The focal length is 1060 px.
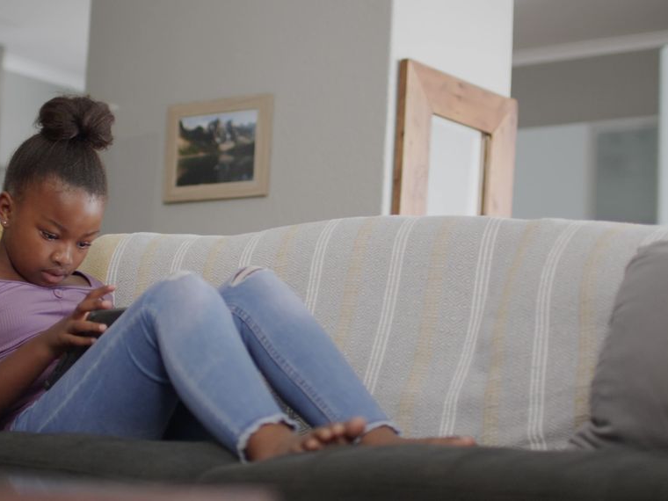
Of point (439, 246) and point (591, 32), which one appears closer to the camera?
point (439, 246)

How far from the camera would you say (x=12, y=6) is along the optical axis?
258 inches

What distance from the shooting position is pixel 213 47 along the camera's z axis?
458 cm

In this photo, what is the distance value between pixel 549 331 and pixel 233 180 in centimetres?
287

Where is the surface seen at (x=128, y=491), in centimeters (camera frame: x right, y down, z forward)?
(-16, 19, 82)

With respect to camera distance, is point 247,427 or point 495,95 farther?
point 495,95

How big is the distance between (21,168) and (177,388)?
0.65m

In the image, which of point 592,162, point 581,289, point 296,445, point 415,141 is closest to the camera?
point 296,445

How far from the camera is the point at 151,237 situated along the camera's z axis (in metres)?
2.32

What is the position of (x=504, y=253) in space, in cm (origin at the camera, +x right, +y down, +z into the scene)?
(30, 1, 187)

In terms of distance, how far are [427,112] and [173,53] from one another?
1.25m

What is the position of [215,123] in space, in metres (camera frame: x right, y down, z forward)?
(-0.51, -0.54, 4.52)

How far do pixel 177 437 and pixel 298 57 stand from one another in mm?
2780

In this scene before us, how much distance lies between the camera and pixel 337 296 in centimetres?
198

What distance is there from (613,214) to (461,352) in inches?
197

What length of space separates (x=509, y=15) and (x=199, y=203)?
1.65 m

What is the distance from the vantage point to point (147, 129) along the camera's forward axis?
4.77m

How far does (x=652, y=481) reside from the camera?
0.99 meters

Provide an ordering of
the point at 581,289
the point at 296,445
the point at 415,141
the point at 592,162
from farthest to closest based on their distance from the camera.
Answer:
the point at 592,162 → the point at 415,141 → the point at 581,289 → the point at 296,445

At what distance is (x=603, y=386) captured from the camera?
152 cm

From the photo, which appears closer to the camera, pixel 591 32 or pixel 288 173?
pixel 288 173

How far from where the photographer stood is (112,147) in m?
4.82

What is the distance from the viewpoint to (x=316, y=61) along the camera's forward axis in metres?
4.27
